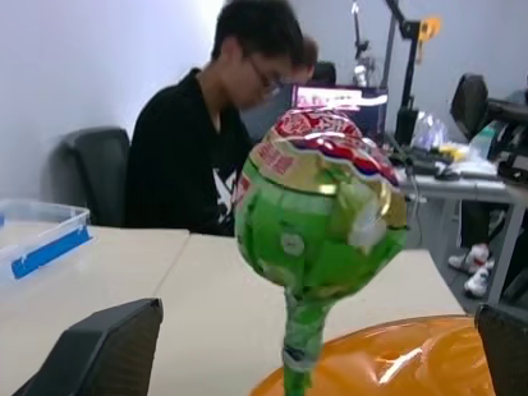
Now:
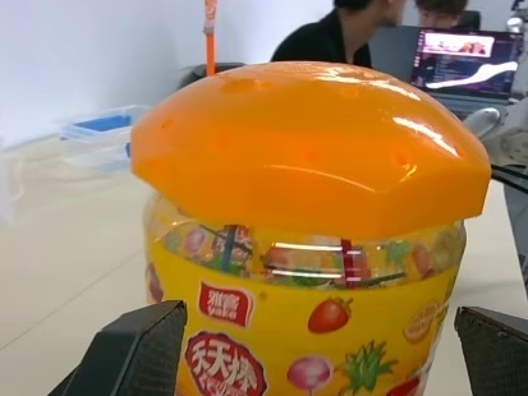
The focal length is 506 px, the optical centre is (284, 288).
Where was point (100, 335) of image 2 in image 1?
on the gripper
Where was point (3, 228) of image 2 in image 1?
out of view
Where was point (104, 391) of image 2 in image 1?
on the gripper
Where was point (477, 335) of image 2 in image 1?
on the gripper
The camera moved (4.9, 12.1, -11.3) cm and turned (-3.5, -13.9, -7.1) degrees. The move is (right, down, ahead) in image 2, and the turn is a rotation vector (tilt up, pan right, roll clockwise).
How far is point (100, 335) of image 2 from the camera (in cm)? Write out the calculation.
Same point in image 1: it moves with the camera, so can't triangulate
Depth ≈ 7.6 cm
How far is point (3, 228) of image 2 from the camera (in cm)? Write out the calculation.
Same point in image 1: out of view, so can't triangulate
Depth ≈ 50.6 cm
